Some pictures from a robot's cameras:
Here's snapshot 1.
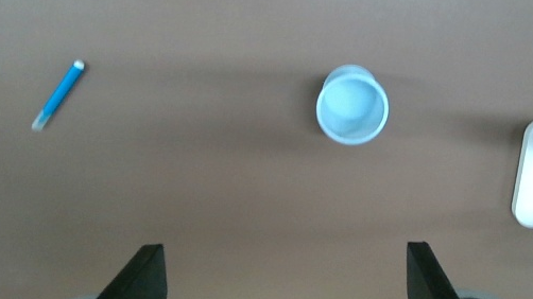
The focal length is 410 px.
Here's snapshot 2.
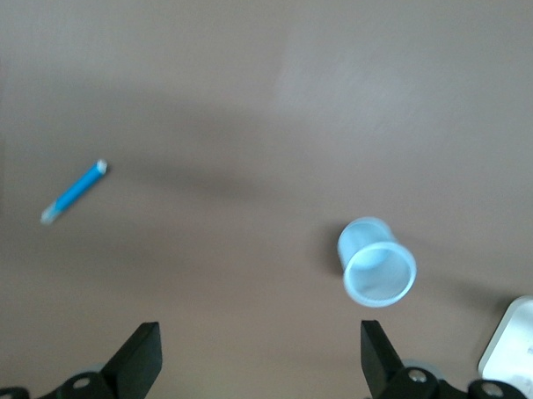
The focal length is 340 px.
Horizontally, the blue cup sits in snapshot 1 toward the right.
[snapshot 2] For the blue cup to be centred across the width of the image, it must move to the left.
